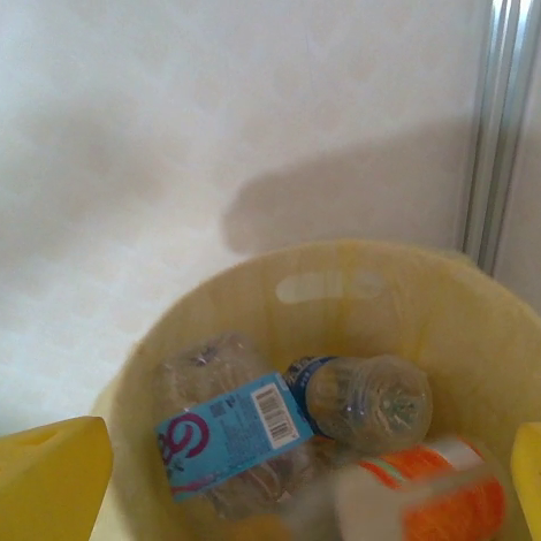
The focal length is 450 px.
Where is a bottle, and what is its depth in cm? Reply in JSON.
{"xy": [367, 403], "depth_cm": 31.3}
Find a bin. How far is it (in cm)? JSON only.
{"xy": [330, 298], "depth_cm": 37.7}
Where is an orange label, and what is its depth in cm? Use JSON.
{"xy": [469, 515], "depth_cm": 22.7}
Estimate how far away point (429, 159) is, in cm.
44.4
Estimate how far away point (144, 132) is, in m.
0.357
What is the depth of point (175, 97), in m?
0.347
